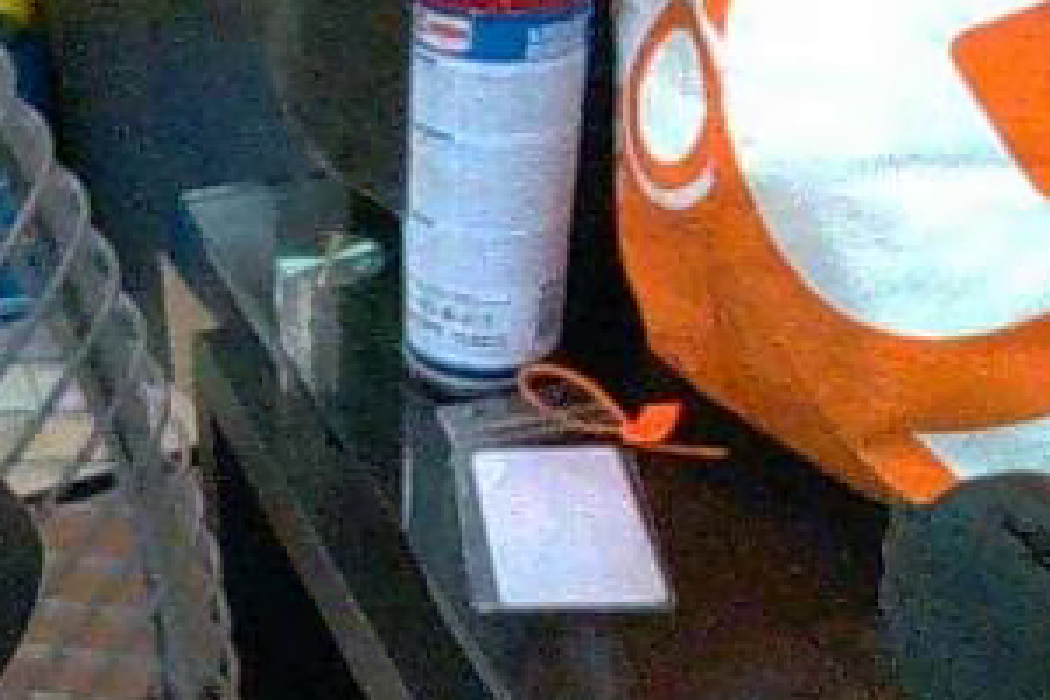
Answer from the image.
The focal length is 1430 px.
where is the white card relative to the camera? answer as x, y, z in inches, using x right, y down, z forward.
(3.0, 0.8, 18.2)

